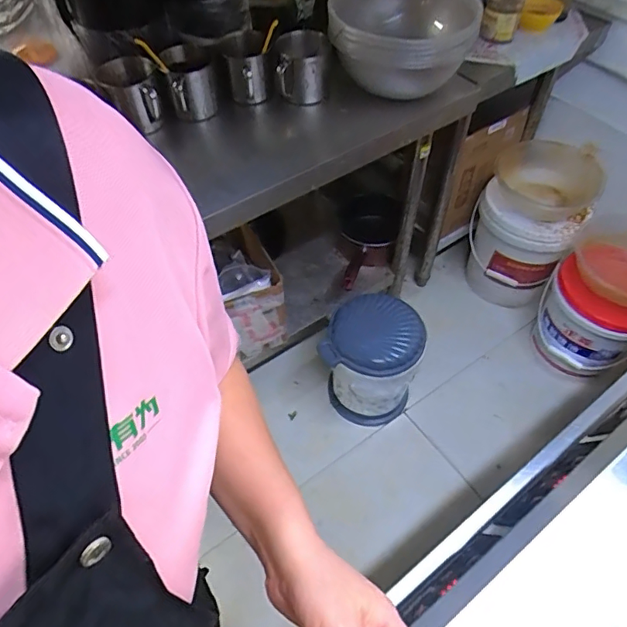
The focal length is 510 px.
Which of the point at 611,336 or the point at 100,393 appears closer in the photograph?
the point at 100,393

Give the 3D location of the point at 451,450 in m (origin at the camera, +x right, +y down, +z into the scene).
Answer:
(0.407, 0.403, 1.510)

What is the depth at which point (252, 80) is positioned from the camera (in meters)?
1.03

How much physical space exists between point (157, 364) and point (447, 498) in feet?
4.54

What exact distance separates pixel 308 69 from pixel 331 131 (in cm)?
13.0

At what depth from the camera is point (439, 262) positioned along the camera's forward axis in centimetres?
194.1

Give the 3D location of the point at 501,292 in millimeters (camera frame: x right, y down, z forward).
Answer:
(644, -73, 1757)

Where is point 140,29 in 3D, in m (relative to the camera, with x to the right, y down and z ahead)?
(-0.321, -0.528, 0.951)

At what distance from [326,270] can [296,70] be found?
2.267 ft

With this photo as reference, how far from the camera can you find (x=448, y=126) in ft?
4.01

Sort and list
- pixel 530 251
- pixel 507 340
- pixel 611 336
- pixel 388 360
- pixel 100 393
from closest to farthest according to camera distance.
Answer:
1. pixel 100 393
2. pixel 388 360
3. pixel 611 336
4. pixel 530 251
5. pixel 507 340

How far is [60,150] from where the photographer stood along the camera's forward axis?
0.646ft

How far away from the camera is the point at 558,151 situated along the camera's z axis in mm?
1607

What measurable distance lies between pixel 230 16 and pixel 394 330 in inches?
32.04

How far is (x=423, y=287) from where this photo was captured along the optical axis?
189.4 cm

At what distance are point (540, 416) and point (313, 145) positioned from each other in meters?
1.06

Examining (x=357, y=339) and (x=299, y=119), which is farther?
(x=357, y=339)

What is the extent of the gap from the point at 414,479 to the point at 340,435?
0.25 m

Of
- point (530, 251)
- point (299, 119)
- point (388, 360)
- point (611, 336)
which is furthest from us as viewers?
point (530, 251)

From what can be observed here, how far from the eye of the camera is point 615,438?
55.3 centimetres

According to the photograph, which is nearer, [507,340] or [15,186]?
[15,186]

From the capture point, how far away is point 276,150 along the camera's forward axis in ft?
3.51

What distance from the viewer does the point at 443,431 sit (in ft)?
5.06
